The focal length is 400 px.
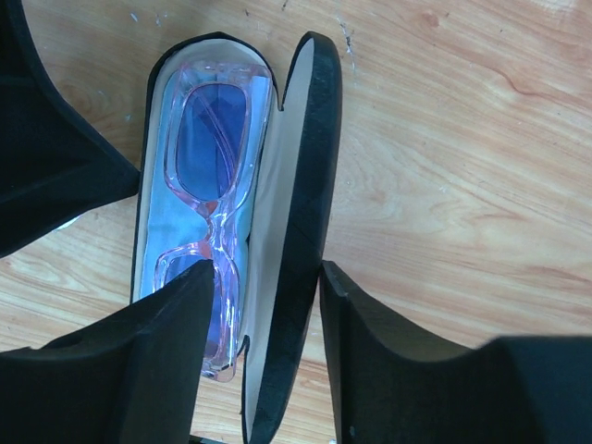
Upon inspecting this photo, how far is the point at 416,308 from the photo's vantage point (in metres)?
0.232

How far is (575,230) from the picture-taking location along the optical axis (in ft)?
0.762

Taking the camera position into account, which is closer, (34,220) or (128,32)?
(34,220)

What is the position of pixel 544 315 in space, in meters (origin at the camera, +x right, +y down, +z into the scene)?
(0.150, 0.057, 0.244)

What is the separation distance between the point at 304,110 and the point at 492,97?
0.428 feet

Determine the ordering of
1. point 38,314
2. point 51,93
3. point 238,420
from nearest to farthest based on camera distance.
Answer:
point 51,93
point 38,314
point 238,420

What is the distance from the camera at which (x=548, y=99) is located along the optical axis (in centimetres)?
21.2

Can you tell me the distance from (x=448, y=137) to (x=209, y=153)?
0.124m

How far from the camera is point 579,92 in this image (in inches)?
8.39

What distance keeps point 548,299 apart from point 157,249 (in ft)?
0.740

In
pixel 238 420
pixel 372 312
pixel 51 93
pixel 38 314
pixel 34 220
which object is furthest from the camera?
pixel 238 420

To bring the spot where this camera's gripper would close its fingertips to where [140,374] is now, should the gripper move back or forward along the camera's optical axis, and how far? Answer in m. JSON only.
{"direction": "back", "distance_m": 0.077}

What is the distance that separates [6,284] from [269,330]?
0.157m

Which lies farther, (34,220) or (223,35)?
(223,35)

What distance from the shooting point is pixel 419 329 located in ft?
0.284

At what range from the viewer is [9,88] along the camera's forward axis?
110mm

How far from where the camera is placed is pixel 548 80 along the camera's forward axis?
0.209 metres

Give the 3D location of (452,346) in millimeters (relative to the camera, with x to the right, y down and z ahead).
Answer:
(29, 23, 74)

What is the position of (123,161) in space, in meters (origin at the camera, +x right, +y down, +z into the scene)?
(-0.074, -0.026, 0.167)

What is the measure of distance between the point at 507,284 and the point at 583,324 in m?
0.061

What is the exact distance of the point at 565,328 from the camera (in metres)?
0.248

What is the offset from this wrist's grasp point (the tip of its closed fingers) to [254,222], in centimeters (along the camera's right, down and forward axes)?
(-0.7, -1.8, 2.7)

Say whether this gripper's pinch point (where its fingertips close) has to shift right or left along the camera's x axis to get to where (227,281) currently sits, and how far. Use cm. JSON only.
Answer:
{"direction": "left", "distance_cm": 2.0}

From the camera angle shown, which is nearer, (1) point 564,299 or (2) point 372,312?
(2) point 372,312

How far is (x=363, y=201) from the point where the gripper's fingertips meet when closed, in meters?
0.085

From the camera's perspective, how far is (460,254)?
227 millimetres

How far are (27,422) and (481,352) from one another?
0.051 metres
